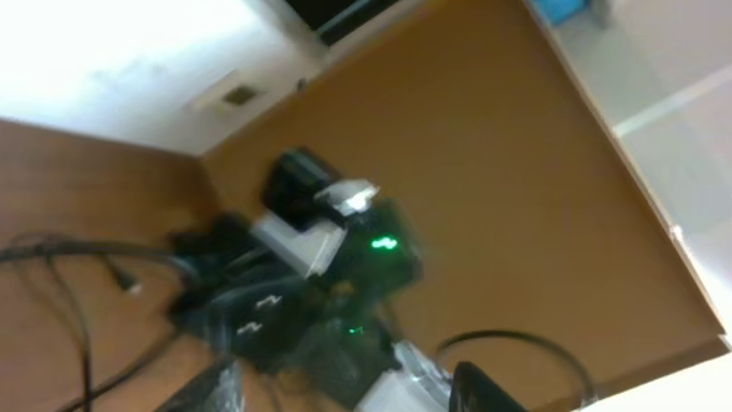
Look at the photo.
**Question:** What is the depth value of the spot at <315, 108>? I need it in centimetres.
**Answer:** Approximately 107.9 centimetres.

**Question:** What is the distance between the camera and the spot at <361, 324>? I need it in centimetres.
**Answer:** Approximately 37.6 centimetres.

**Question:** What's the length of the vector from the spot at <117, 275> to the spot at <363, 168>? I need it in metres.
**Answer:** Approximately 0.535 metres.

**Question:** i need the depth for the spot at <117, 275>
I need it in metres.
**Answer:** Approximately 0.706 metres.

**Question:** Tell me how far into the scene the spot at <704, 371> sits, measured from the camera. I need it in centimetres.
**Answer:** Approximately 86.7 centimetres.

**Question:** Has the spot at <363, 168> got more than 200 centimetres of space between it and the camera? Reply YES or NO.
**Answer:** NO.

